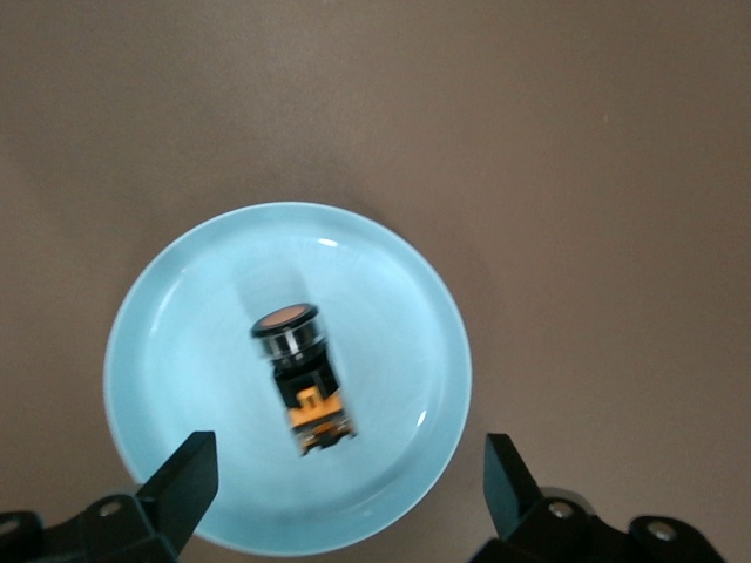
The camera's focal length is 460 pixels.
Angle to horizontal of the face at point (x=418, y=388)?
6°.
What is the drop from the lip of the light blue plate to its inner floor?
1.4 centimetres.
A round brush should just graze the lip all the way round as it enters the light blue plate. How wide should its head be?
17.9 centimetres.
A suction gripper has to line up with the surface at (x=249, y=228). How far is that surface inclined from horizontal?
27°.
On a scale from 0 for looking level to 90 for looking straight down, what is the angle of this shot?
84°.
